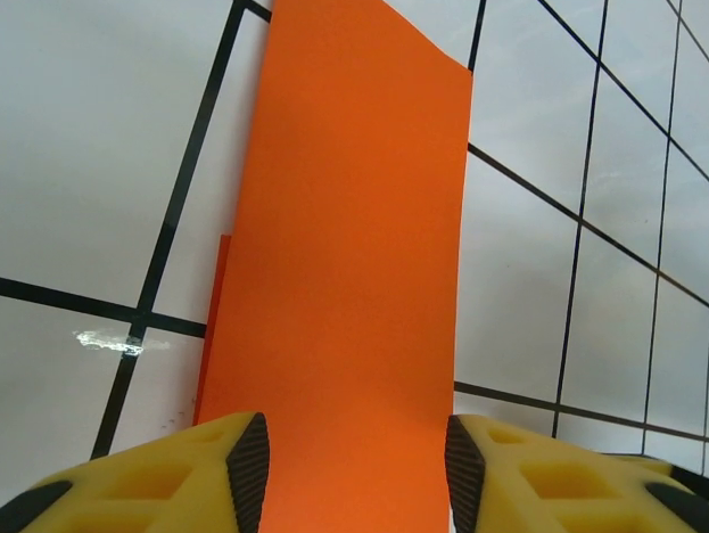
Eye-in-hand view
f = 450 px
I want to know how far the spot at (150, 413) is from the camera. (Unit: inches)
about 4.6 inches
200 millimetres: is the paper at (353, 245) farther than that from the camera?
no
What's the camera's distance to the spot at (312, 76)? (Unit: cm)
about 15.0 centimetres
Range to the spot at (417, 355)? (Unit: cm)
about 17.0 centimetres
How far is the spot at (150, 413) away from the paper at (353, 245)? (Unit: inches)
about 3.2 inches
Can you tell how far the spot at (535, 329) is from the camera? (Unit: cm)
about 21.7 centimetres
